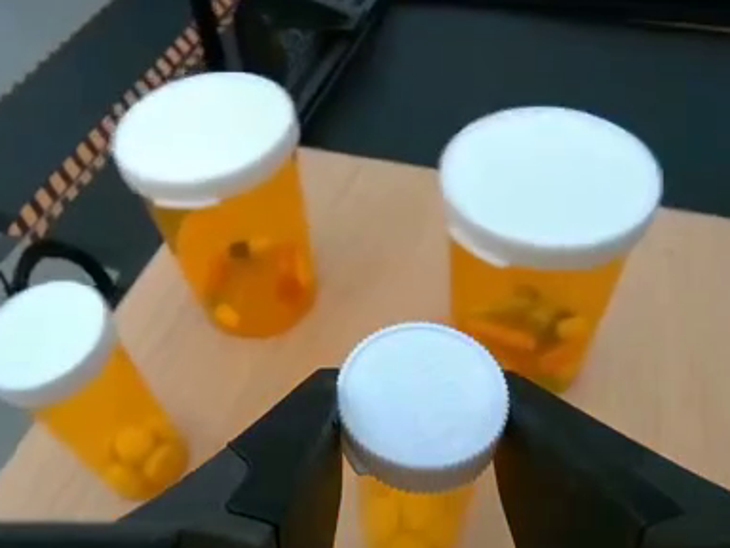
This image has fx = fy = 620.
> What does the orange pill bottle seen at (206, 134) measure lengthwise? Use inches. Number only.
2.9
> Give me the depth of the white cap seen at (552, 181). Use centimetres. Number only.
12.7
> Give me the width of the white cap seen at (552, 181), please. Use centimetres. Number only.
4.4
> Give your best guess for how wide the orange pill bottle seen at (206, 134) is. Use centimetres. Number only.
4.1
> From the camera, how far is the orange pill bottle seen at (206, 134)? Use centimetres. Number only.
14.9
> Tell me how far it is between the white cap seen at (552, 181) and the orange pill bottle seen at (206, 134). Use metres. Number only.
0.081
